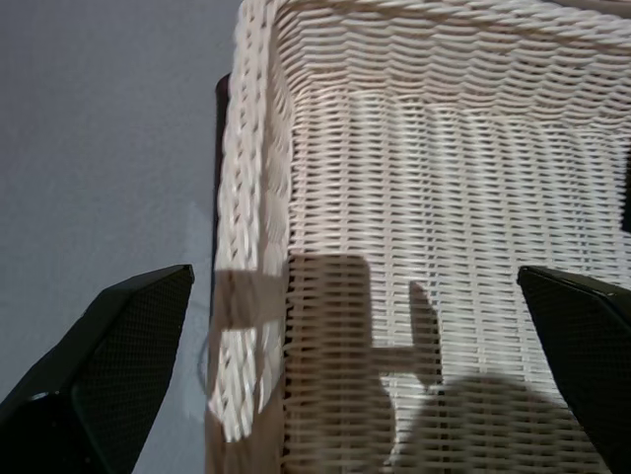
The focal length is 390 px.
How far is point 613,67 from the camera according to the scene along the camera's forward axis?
211 millimetres

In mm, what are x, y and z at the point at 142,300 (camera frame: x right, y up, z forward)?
(-37, -13, 84)

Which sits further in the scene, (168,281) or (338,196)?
(338,196)

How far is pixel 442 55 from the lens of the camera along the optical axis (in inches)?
8.22

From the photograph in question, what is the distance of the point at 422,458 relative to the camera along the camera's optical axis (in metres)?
0.19

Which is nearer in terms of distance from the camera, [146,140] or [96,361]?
[96,361]

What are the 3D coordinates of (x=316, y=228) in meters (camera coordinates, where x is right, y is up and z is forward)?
(0.002, 0.006, 0.214)

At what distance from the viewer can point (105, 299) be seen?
0.267 ft

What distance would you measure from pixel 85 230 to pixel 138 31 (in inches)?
14.56

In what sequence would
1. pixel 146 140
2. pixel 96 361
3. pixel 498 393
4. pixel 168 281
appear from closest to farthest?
pixel 96 361
pixel 168 281
pixel 498 393
pixel 146 140

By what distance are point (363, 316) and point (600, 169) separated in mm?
188

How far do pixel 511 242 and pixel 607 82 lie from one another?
104 millimetres

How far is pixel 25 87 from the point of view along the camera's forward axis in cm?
64.7

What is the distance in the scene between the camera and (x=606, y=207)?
24.5 cm

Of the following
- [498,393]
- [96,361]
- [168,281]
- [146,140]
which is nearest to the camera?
[96,361]

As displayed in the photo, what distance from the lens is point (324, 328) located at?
0.21m

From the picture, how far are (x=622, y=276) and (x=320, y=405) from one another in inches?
7.95

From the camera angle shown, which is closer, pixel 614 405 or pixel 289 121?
pixel 614 405

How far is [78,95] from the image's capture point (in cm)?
64.1

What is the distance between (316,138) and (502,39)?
11.1 cm

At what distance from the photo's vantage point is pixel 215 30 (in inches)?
26.43

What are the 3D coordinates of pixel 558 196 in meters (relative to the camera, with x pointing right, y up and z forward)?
(0.156, 0.028, 0.243)

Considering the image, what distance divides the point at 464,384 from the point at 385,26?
19.3 cm
